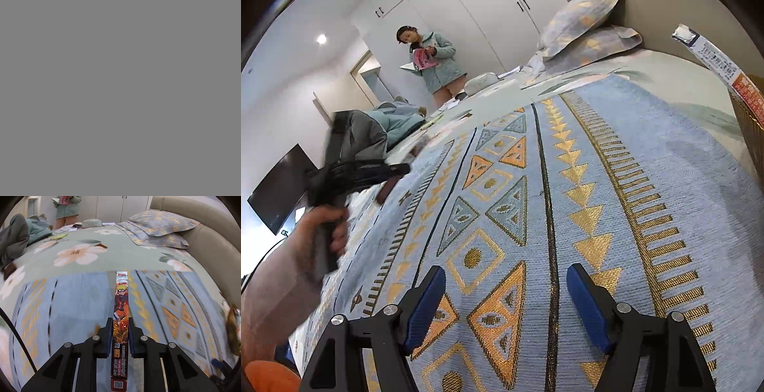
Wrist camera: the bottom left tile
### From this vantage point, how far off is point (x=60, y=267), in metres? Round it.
Around 0.24 m

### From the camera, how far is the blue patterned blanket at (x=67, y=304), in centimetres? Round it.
Around 17 cm

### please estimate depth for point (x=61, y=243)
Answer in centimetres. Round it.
Around 38 cm

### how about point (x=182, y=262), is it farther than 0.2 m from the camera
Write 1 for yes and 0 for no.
1

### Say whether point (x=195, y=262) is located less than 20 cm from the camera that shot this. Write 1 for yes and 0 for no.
0

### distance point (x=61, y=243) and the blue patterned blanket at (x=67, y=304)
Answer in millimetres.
Around 444 mm

